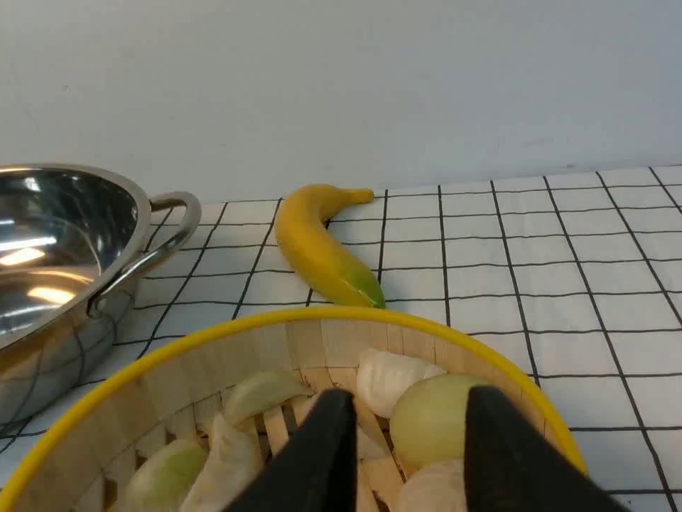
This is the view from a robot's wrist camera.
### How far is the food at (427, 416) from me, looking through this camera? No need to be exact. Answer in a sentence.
The depth is 26 centimeters.

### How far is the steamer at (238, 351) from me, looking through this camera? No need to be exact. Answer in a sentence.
The depth is 31 centimeters.

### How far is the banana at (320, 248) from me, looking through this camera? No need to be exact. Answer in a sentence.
The depth is 42 centimeters.

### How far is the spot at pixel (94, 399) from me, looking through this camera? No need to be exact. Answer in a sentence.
The depth is 27 centimeters.

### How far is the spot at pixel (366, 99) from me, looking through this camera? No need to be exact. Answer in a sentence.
The depth is 53 centimeters.

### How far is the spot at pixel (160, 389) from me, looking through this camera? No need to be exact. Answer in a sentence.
The depth is 29 centimeters.

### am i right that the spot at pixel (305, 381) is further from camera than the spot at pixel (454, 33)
nope

